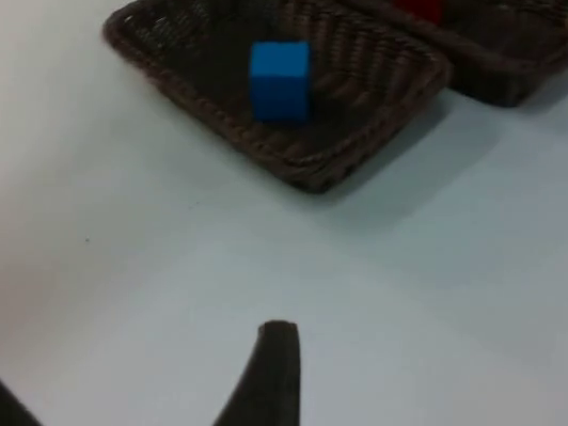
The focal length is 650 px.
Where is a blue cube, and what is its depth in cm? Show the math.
Pixel: (280, 65)
Endpoints: (279, 43), (279, 121)
Size in the image = 121 − 43 = 78 px
True size ≈ 6.8 cm
Depth = focal length × true size / size in the image = 650 × 6.8 / 78 = 56.7 cm
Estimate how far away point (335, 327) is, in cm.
45.3
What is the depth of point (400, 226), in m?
0.511
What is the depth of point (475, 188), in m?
0.533
